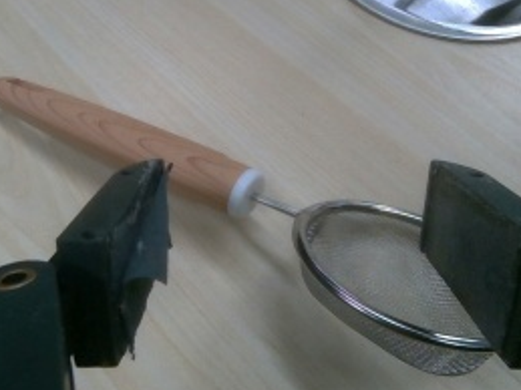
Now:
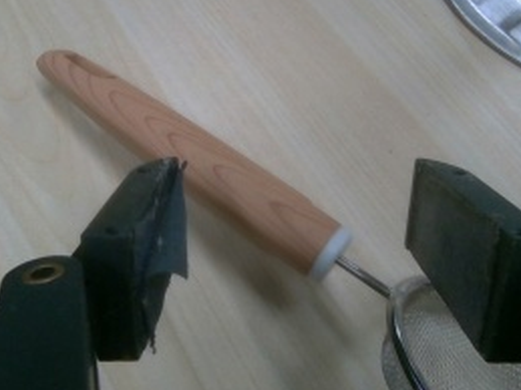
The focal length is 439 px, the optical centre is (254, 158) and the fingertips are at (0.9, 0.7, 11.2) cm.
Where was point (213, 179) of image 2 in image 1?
[139, 150]
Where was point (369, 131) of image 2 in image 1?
[282, 102]
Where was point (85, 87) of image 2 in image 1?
[26, 101]
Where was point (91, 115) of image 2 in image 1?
[36, 124]
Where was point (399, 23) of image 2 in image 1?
[300, 13]
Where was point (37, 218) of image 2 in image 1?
out of view
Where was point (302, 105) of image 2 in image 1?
[222, 90]
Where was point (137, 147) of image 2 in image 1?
[77, 141]
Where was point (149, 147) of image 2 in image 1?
[85, 137]
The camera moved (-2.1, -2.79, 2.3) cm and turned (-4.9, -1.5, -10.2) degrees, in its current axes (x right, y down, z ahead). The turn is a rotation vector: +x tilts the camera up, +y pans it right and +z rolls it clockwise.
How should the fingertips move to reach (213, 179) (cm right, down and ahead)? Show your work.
Match in image 1: (139, 150)
Lens distortion: small
Corrected for the turn = (139, 150) rotated by (4.9, 1.5, 10.2) degrees = (157, 93)
Shift in y = 93 − 179 = -86 px
Pixels from centre = 93 − 158 = -65 px
Depth = (focal length × move down − pixels from centre × move ahead) ÷ shift = (439 × (-2.79) − (-65) × 2.3) ÷ (-86) = (-1224.81 − (-149.5)) ÷ (-86) = -1075.31 ÷ (-86) = 12.5 cm
Right of the camera = (x − centre x) × depth ÷ focal length = (213 − 254) × 12.5 ÷ 439 = -1.2 cm
Down from the camera = (y − centre y) × depth ÷ focal length = (179 − 158) × 12.5 ÷ 439 = 0.6 cm
Offset = (right, down, depth) − fingertips = (-1.2, 0.6, 12.5) − (0.9, 0.7, 11.2) = (-2.1, -0.1, 1.3) cm
Is that point where the fingertips would close? maybe
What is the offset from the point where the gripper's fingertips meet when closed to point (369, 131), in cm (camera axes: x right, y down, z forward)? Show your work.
Match in image 1: (282, 102)
Lens distortion: small
Corrected for the turn = (282, 102) rotated by (4.9, 1.5, 10.2) degrees = (307, 70)
Shift in x = 307 − 369 = -62 px
Pixels from centre = 307 − 254 = 53 px
Depth = (focal length × move right − pixels from centre × move ahead) ÷ shift = (439 × (-2.1) − 53 × 2.3) ÷ (-62) = (-921.9 − 121.9) ÷ (-62) = -1043.8 ÷ (-62) = 16.8 cm
Right of the camera = (x − centre x) × depth ÷ focal length = (369 − 254) × 16.8 ÷ 439 = 4.4 cm
Down from the camera = (y − centre y) × depth ÷ focal length = (131 − 158) × 16.8 ÷ 439 = -1.0 cm
Offset = (right, down, depth) − fingertips = (4.4, -1.0, 16.8) − (0.9, 0.7, 11.2) = (3.5, -1.7, 5.6) cm
Is that point where the fingertips would close? no
